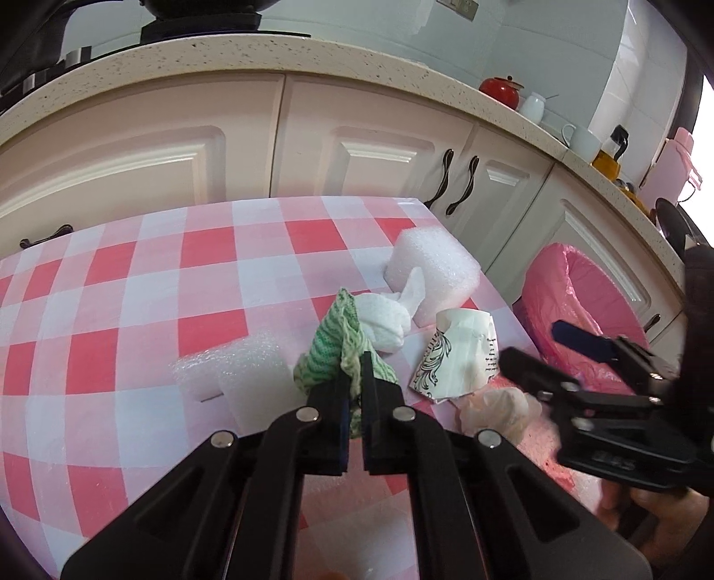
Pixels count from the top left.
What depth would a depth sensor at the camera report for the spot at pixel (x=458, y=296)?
The camera is 208 mm from the spot at pixel (x=458, y=296).
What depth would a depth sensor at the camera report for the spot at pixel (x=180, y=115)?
The camera is 201 mm from the spot at pixel (x=180, y=115).
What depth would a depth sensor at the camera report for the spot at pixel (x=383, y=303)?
The camera is 185 mm from the spot at pixel (x=383, y=303).
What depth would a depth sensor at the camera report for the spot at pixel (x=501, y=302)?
The camera is 297 mm from the spot at pixel (x=501, y=302).
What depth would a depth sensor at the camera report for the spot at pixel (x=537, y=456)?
The camera is 162 mm from the spot at pixel (x=537, y=456).
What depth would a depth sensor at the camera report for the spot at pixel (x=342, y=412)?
The camera is 82 mm from the spot at pixel (x=342, y=412).
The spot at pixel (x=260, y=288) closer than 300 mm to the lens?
Yes.
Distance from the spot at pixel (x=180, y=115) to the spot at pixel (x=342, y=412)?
Around 314 mm.
